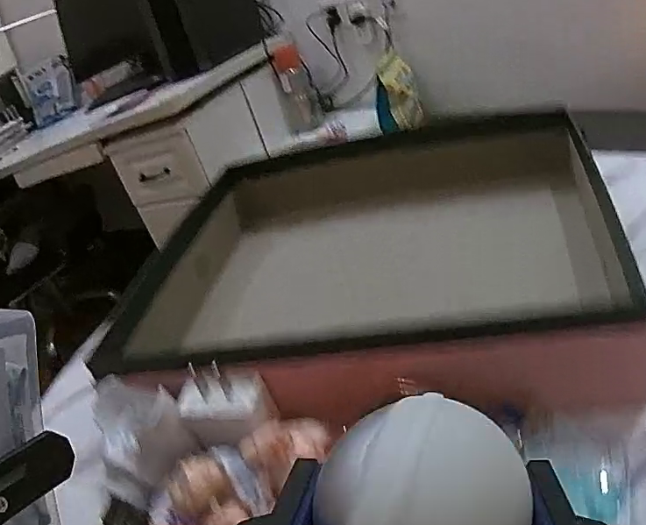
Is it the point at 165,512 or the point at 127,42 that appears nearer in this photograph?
the point at 165,512

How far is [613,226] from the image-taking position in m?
0.23

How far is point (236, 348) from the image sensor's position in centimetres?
24.3

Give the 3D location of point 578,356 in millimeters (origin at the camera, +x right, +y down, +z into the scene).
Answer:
(100, 36, 194)

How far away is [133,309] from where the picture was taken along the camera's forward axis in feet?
1.05

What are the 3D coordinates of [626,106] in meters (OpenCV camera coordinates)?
(0.752, -0.430, 1.196)

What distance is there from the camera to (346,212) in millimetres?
425

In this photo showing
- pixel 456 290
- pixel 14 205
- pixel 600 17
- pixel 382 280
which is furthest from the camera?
pixel 14 205

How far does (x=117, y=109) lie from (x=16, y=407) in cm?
140.1

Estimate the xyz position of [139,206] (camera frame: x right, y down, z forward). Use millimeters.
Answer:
(-499, -161, 1411)

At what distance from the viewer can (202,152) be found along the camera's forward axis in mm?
1258

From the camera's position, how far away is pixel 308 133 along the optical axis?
58.97 inches

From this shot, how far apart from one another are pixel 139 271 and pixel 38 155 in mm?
795

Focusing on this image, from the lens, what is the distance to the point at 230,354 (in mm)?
243

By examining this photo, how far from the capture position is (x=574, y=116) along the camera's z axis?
1226 millimetres

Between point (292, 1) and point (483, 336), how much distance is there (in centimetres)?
149.9

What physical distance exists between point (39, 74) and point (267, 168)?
2178mm

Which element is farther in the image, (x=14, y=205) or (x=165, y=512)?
(x=14, y=205)

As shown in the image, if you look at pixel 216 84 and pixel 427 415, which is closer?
pixel 427 415

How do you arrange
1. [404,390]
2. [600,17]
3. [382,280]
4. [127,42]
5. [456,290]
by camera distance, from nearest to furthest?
[404,390] < [456,290] < [382,280] < [600,17] < [127,42]

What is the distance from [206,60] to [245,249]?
3.470 feet

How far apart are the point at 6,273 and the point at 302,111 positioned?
115.4 centimetres

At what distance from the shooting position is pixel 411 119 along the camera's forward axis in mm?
1381
